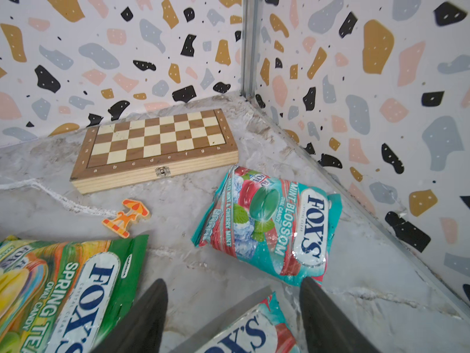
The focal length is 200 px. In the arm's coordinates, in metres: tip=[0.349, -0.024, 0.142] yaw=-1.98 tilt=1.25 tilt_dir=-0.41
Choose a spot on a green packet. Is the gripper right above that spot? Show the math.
Green packet: at (48, 296)
Where the gripper would land: (232, 330)
Error right in the image ≈ -0.169 m
Error up in the image ≈ 0.026 m
Image right, in the arm's axes = (cos(yaw), sin(yaw)) = (cos(-1.98), sin(-1.98)) = (-0.398, -0.917)
Image up, in the arm's axes = (-sin(yaw), cos(yaw)) = (0.917, -0.398)
Move = error right × image right + error up × image up = -0.169 × (-0.398, -0.917) + 0.026 × (0.917, -0.398) = (0.091, 0.145) m
Goal = tip + move = (0.349, -0.024) + (0.091, 0.145) = (0.440, 0.121) m
Distance to move = √(0.091² + 0.145²) = 0.171 m
Lined up (within 0.02 m)? 0.171 ≥ 0.02, so no
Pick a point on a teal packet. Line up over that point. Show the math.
Teal packet: at (270, 221)
Where the gripper would land: (232, 330)
Error right in the image ≈ 0.042 m
Error up in the image ≈ 0.088 m
Image right, in the arm's axes = (cos(yaw), sin(yaw)) = (cos(-1.98), sin(-1.98)) = (-0.398, -0.917)
Image up, in the arm's axes = (-sin(yaw), cos(yaw)) = (0.917, -0.398)
Move = error right × image right + error up × image up = 0.042 × (-0.398, -0.917) + 0.088 × (0.917, -0.398) = (0.064, -0.074) m
Goal = tip + move = (0.349, -0.024) + (0.064, -0.074) = (0.413, -0.098) m
Distance to move = √(0.064² + (-0.074)²) = 0.098 m
Already lined up (within 0.02 m)? 0.098 ≥ 0.02, so no
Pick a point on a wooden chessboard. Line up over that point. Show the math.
Wooden chessboard: at (139, 151)
Where the gripper would land: (232, 330)
Error right in the image ≈ -0.143 m
Error up in the image ≈ 0.212 m
Image right, in the arm's axes = (cos(yaw), sin(yaw)) = (cos(-1.98), sin(-1.98)) = (-0.398, -0.917)
Image up, in the arm's axes = (-sin(yaw), cos(yaw)) = (0.917, -0.398)
Move = error right × image right + error up × image up = -0.143 × (-0.398, -0.917) + 0.212 × (0.917, -0.398) = (0.251, 0.047) m
Goal = tip + move = (0.349, -0.024) + (0.251, 0.047) = (0.600, 0.023) m
Distance to move = √(0.251² + 0.047²) = 0.255 m
Already lined up (within 0.02 m)? 0.255 ≥ 0.02, so no
